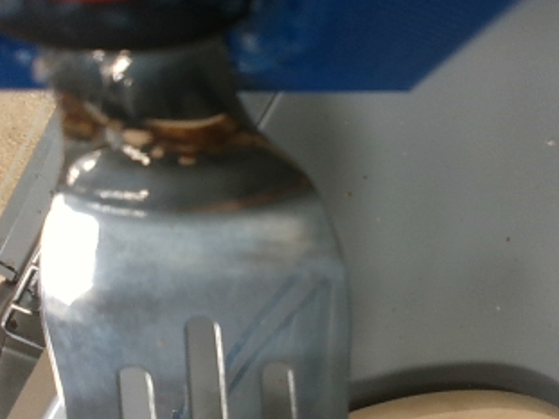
Can you tell how far the spot at pixel x=369, y=329 is from the camera?
Answer: roughly 147 millimetres
Please verify whether the lens is less than 300 millimetres from the spot at pixel x=333, y=119. Answer yes or no.
Answer: yes
what depth is the spot at pixel x=344, y=135 at
Answer: roughly 130 millimetres
Which is nearer to us in this shot, the spot at pixel x=2, y=189 or the spot at pixel x=358, y=387?
Answer: the spot at pixel x=358, y=387
